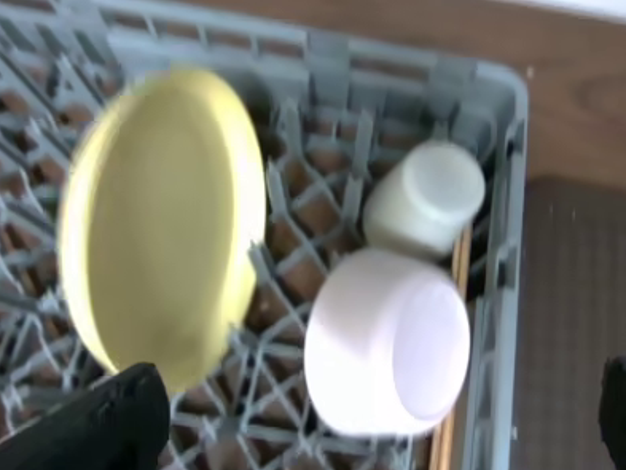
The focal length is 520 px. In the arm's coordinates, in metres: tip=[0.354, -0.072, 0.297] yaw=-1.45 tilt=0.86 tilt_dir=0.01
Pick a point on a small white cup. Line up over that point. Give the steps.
Small white cup: at (386, 341)
Going straight down, the gripper lands at: (326, 410)
Offset right in the picture ≈ 0.029 m
Offset up in the picture ≈ 0.034 m
Picture right, in the arm's axes = (cos(yaw), sin(yaw)) = (cos(-1.45), sin(-1.45)) = (0.121, -0.993)
Picture up, in the arm's axes = (-sin(yaw), cos(yaw)) = (0.993, 0.121)
Move = offset right × picture right + offset up × picture up = 0.029 × (0.121, -0.993) + 0.034 × (0.993, 0.121) = (0.037, -0.025) m
Goal = tip + move = (0.354, -0.072) + (0.037, -0.025) = (0.391, -0.097) m
Distance to move = √(0.037² + (-0.025)²) = 0.045 m
Lined up before the move (within 0.02 m)? 0.045 ≥ 0.02, so no
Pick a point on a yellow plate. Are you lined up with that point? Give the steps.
Yellow plate: at (163, 196)
Going straight down, the gripper lands at: (326, 410)
Offset right in the picture ≈ -0.102 m
Offset up in the picture ≈ 0.116 m
Picture right, in the arm's axes = (cos(yaw), sin(yaw)) = (cos(-1.45), sin(-1.45)) = (0.121, -0.993)
Picture up, in the arm's axes = (-sin(yaw), cos(yaw)) = (0.993, 0.121)
Move = offset right × picture right + offset up × picture up = -0.102 × (0.121, -0.993) + 0.116 × (0.993, 0.121) = (0.103, 0.115) m
Goal = tip + move = (0.354, -0.072) + (0.103, 0.115) = (0.457, 0.043) m
Distance to move = √(0.103² + 0.115²) = 0.154 m
Lined up (within 0.02 m)? 0.154 ≥ 0.02, so no
